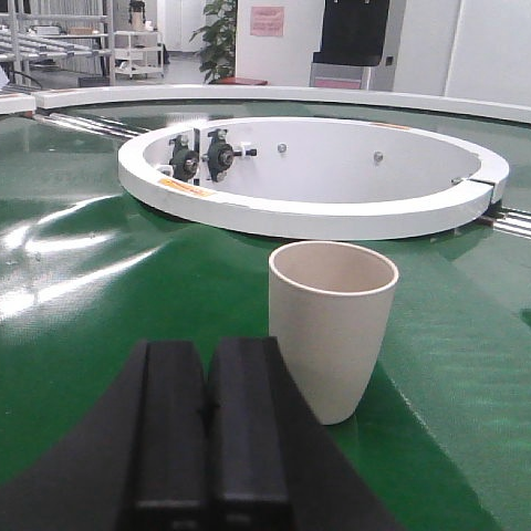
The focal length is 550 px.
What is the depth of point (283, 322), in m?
0.327
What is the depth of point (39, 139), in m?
1.073
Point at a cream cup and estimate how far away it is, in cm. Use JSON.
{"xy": [331, 328], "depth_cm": 30.9}
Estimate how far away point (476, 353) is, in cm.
42.8
